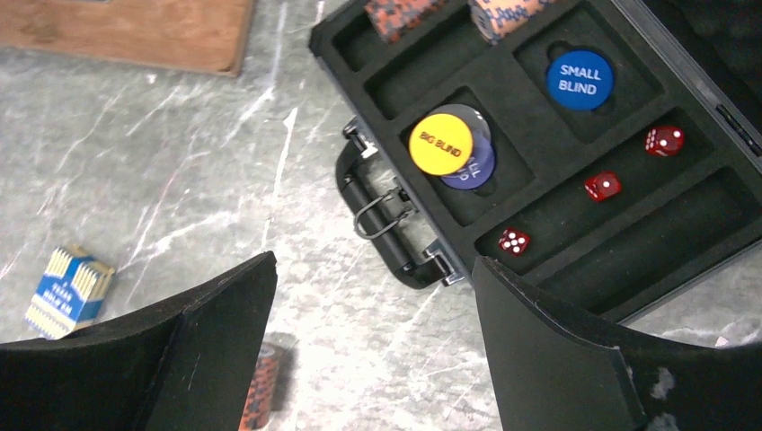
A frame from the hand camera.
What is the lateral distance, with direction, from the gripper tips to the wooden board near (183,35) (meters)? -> 0.211m to the left
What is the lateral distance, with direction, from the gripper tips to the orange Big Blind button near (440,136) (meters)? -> 0.046m to the right
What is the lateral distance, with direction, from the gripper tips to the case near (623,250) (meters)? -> 0.184m to the right
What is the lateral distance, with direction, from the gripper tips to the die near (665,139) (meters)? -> 0.203m to the right
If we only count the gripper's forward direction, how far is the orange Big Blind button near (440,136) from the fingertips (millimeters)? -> 158mm
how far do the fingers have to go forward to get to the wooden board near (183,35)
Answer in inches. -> 12.7in
